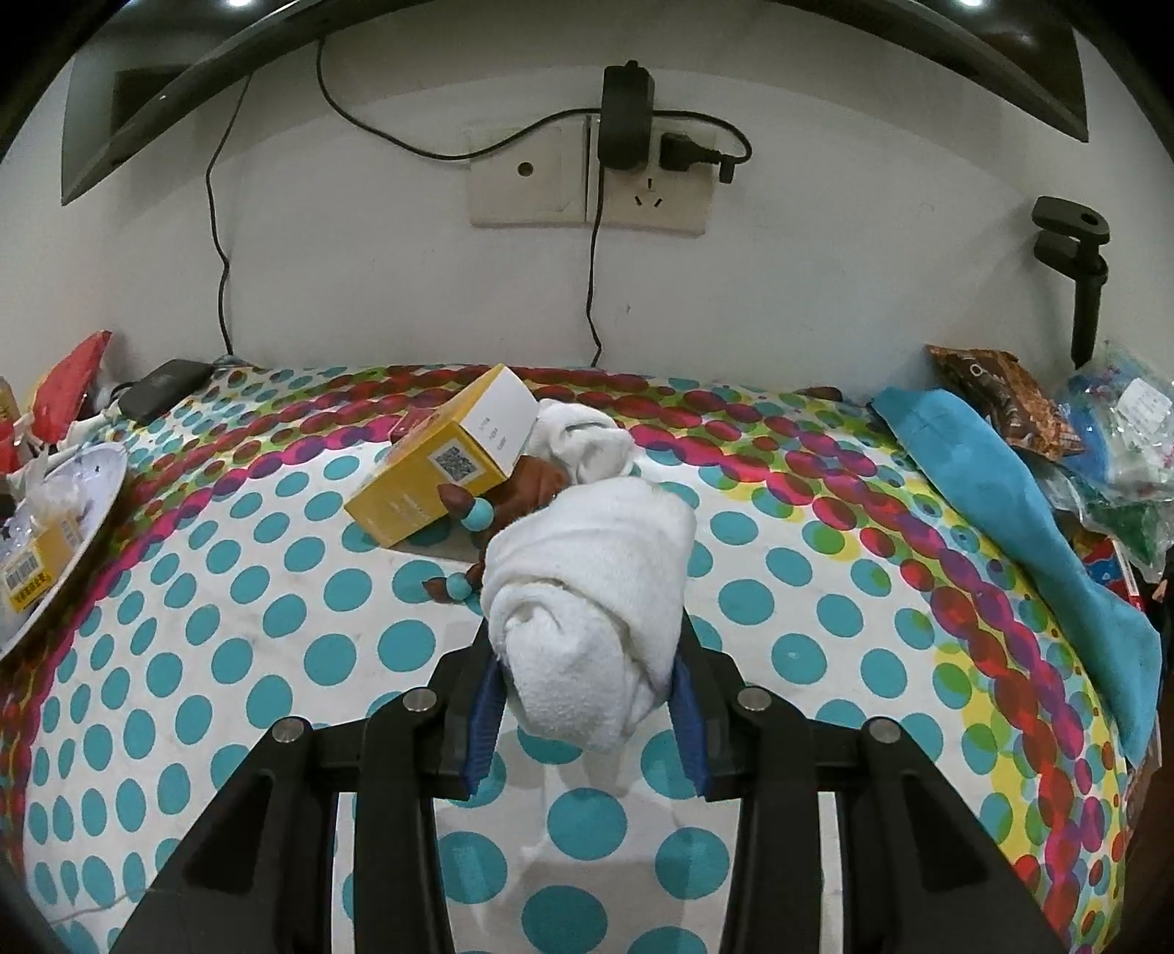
Euclidean the rolled white towel at (587, 587)–the dotted tablecloth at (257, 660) - 6.2 in.
foreground pick, the rolled white towel vs the yellow box - The rolled white towel.
distance camera to the dotted tablecloth - 5.7 in.
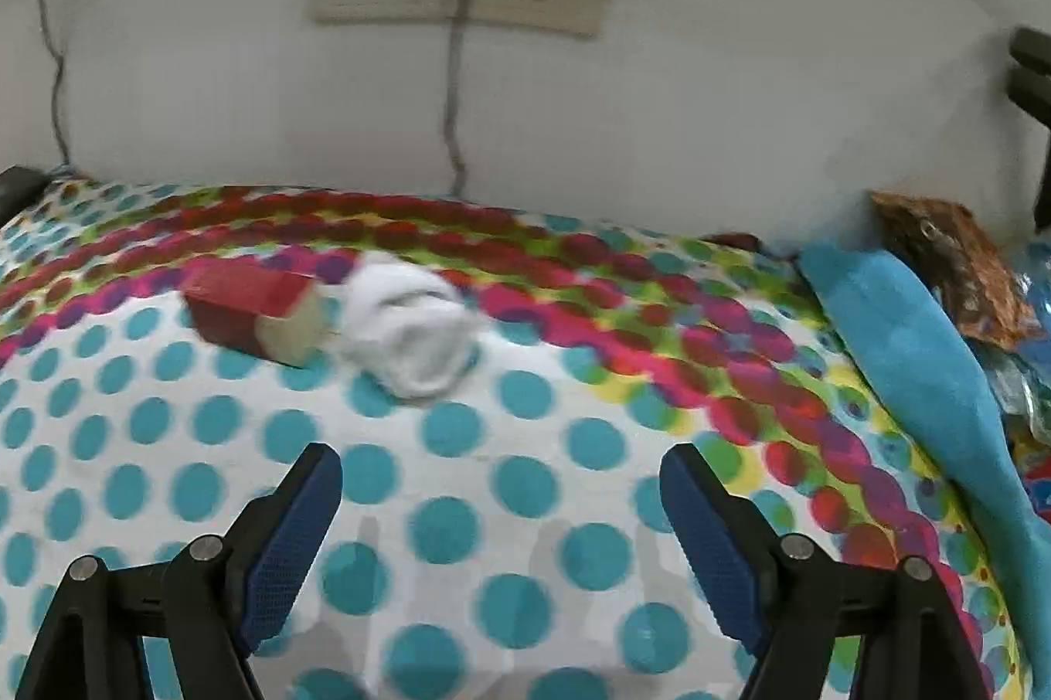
Euclidean the small red box at (247, 312)–the white balled cloth at (409, 331) - 2.7 in.
distance camera to the dotted tablecloth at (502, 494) - 6.1 in.
